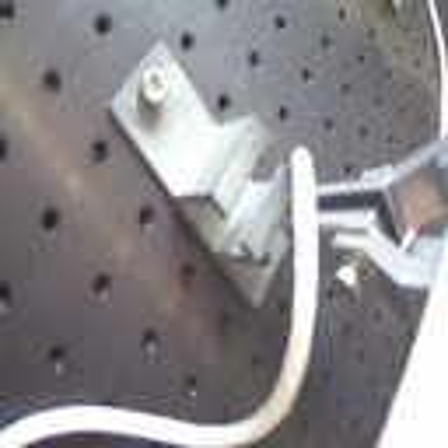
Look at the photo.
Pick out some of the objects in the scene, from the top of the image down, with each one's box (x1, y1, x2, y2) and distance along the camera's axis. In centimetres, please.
1. silver metal bracket: [108, 42, 290, 308]; 12.8 cm
2. white cable: [0, 150, 318, 448]; 10.0 cm

